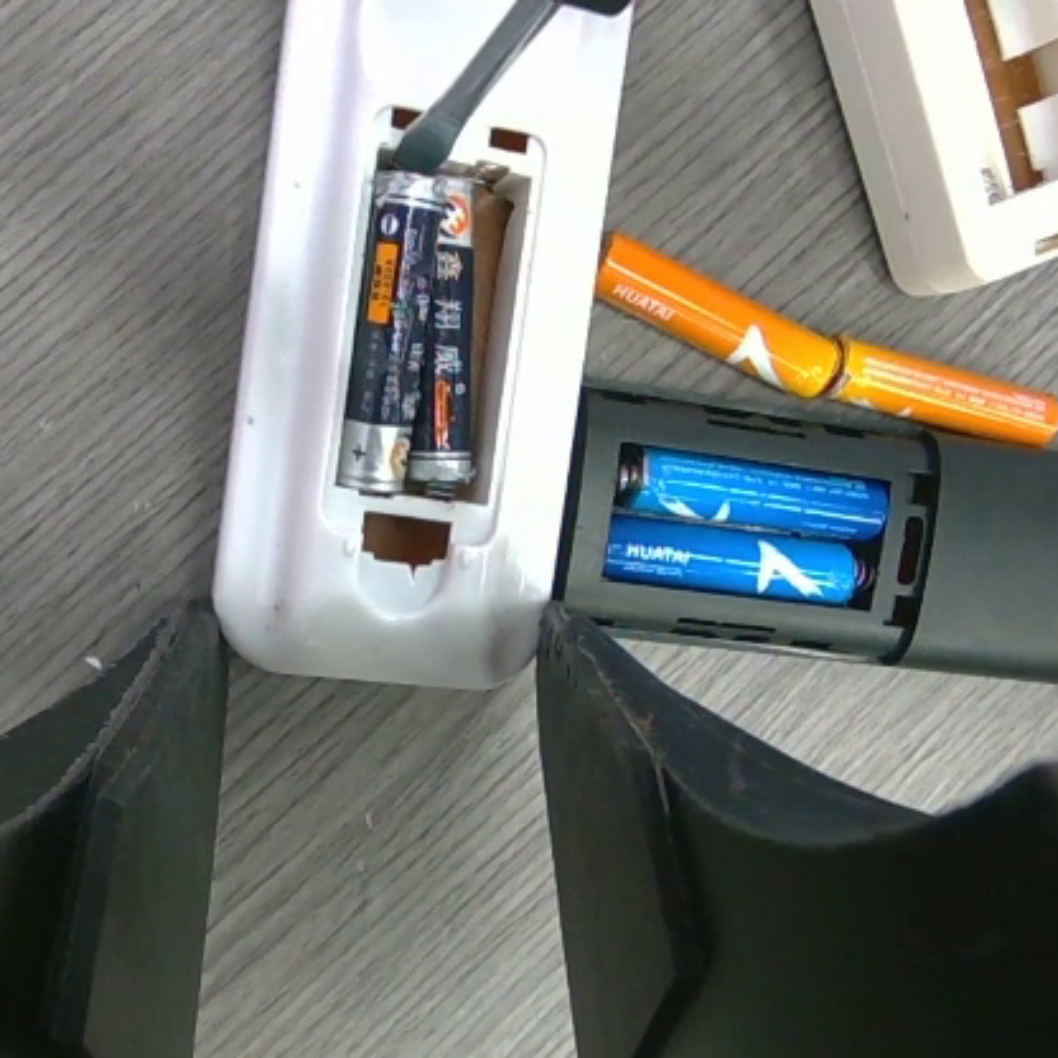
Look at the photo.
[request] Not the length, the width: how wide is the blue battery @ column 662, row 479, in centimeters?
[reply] 1 centimeter
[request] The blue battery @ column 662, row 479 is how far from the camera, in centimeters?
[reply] 15 centimeters
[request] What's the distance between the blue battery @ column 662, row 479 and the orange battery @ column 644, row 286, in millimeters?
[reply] 30 millimeters
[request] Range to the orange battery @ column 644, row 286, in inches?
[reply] 6 inches
